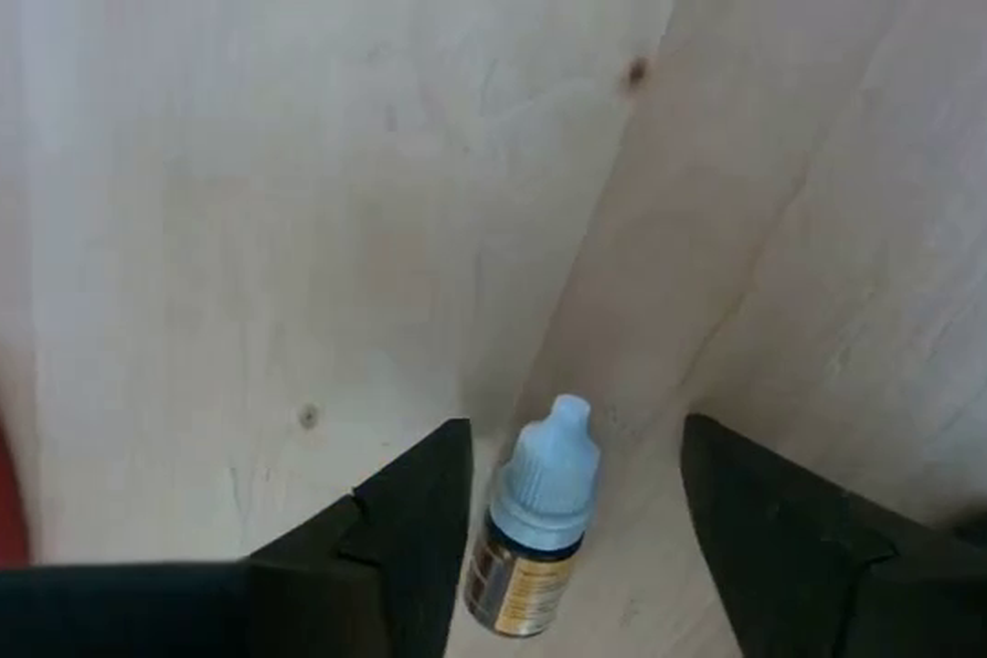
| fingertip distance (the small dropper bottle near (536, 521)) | 2.1 centimeters |
